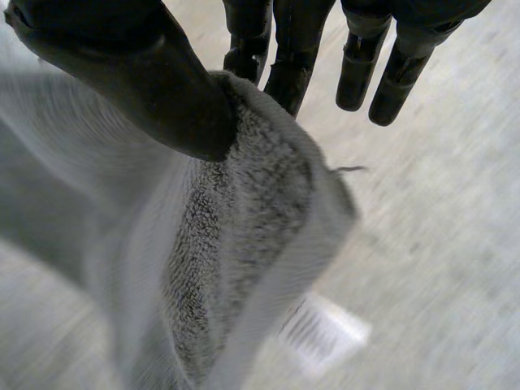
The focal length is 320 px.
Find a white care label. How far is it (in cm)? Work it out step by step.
Position in the image: (322, 335)
Opposite edges: (292, 354), (346, 312)
Size in the image = sqrt((346 - 292)^2 + (354 - 312)^2) = 68 px
Actual size ≈ 10.5 cm
Distance from the camera = focal length * actual size / size in the image = 320 * 10.5 / 68 = 49.4 cm
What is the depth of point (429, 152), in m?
0.57
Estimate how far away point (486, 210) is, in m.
0.52
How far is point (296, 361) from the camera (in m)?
0.48
